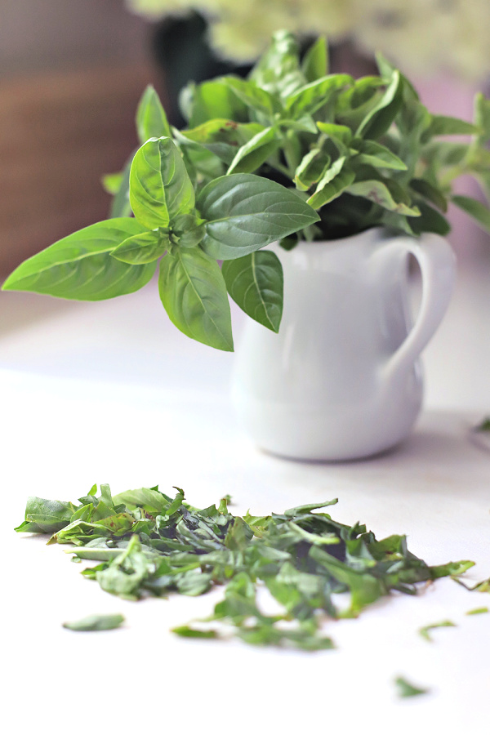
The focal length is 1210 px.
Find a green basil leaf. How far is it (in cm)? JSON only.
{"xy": [249, 215], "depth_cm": 44.4}
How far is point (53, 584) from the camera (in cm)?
43.3
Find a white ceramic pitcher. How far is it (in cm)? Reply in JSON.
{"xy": [343, 348], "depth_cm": 52.5}
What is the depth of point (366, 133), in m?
0.51
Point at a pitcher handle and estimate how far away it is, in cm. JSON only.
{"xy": [431, 295], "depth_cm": 51.2}
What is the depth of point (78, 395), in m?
0.65
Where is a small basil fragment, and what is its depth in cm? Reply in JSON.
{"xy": [95, 623], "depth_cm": 40.6}
